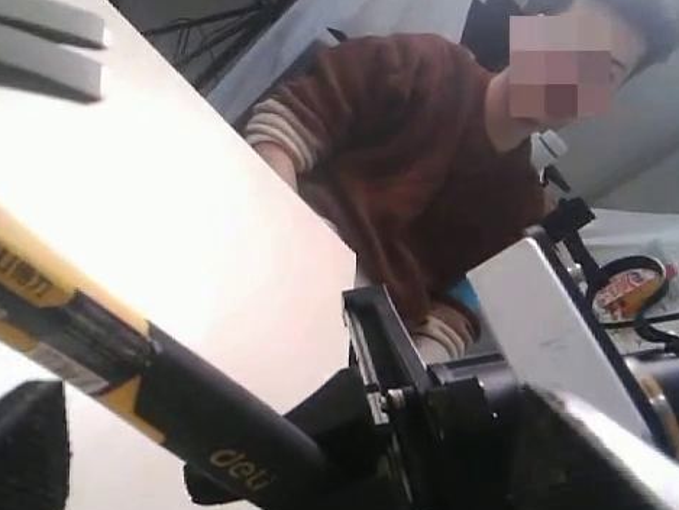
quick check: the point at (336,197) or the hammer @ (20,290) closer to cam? The hammer @ (20,290).
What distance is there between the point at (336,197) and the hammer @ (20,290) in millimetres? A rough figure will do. The distance is about 954 millimeters.
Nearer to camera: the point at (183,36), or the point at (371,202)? The point at (371,202) is closer to the camera.
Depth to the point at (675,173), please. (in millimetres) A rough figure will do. Depth: 4884 millimeters.
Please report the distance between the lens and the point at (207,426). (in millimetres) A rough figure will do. Somewhere near 187 millimeters.
